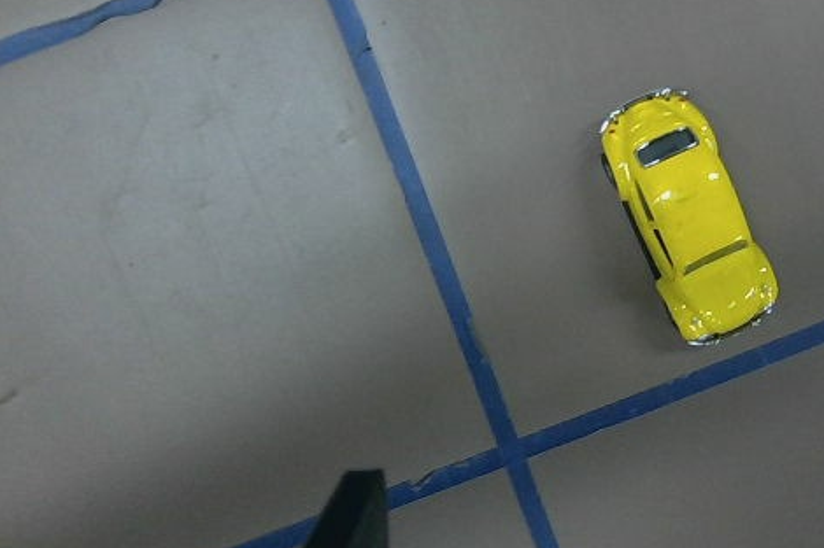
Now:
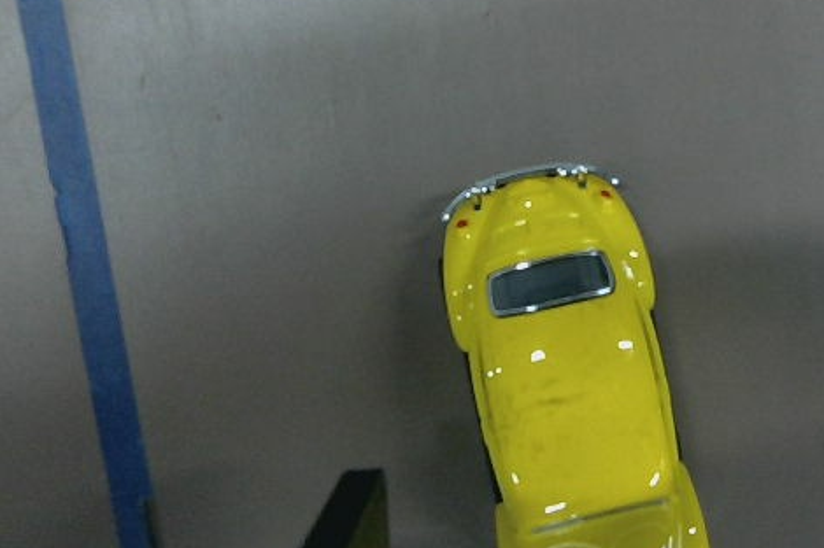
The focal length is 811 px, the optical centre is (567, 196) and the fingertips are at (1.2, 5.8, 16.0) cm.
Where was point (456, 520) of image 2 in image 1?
[635, 297]
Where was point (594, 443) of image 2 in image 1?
[702, 223]
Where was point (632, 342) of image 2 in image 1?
[713, 173]
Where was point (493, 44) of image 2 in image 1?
[604, 36]
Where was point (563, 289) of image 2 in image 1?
[674, 148]
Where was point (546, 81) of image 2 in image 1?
[636, 49]
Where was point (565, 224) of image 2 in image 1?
[665, 118]
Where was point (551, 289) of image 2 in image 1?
[667, 150]
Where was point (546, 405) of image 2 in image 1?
[678, 204]
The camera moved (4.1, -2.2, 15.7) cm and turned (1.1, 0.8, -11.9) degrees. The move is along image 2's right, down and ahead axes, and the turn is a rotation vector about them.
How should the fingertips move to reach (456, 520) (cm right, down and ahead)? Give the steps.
In image 1: (635, 297)
Lens distortion: small
With the camera's turn undone = (635, 297) rotated by (-1.1, -0.8, 11.9) degrees = (600, 323)
Shift in y = 323 - 520 = -197 px
Pixels from centre = 323 - 196 = 127 px
Depth = (focal length * move down - pixels from centre * move ahead) / shift = (811 * (-2.2) - 127 * 15.7) / (-197) = (-1784.2 - 1993.9) / (-197) = -3778.1 / (-197) = 19.2 cm
Right of the camera = (x - centre x) * depth / focal length = (456 - 567) * 19.2 / 811 = -2.6 cm
Down from the camera = (y - centre y) * depth / focal length = (520 - 196) * 19.2 / 811 = 7.7 cm
From the fingertips = (right, down, depth) - fingertips = (-2.6, 7.7, 19.2) - (1.2, 5.8, 16.0) = (-3.8, 1.9, 3.2) cm
Between the fingers? no
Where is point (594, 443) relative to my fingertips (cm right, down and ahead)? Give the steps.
In image 1: (702, 223)
Lens distortion: small
With the camera's turn undone = (702, 223) rotated by (-1.1, -0.8, 11.9) degrees = (681, 264)
Shift in y = 264 - 443 = -179 px
Pixels from centre = 264 - 196 = 68 px
Depth = (focal length * move down - pixels from centre * move ahead) / shift = (811 * (-2.2) - 68 * 15.7) / (-179) = (-1784.2 - 1067.6) / (-179) = -2851.8 / (-179) = 15.9 cm
Right of the camera = (x - centre x) * depth / focal length = (594 - 567) * 15.9 / 811 = 0.5 cm
Down from the camera = (y - centre y) * depth / focal length = (443 - 196) * 15.9 / 811 = 4.8 cm
From the fingertips = (right, down, depth) - fingertips = (0.5, 4.8, 15.9) - (1.2, 5.8, 16.0) = (-0.7, -1.0, -0.1) cm
Between the fingers? maybe
